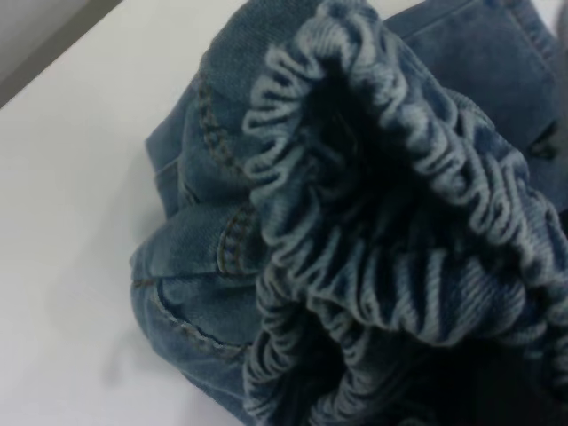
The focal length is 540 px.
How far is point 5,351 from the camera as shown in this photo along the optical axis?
0.29 metres

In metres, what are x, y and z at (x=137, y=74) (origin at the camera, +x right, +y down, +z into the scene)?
(-0.092, -0.087, 0.328)

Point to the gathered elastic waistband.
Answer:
(373, 177)

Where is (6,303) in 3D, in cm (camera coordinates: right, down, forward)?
(-15.1, 4.5, 29.2)

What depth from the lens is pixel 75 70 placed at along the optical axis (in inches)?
12.74

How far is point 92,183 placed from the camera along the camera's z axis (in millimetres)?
312

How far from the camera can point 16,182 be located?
0.30 meters

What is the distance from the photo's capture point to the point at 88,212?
309 millimetres

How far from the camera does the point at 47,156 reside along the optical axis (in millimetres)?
311

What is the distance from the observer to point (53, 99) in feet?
1.04

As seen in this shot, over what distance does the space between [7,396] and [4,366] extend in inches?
0.60

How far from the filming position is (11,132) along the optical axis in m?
0.31
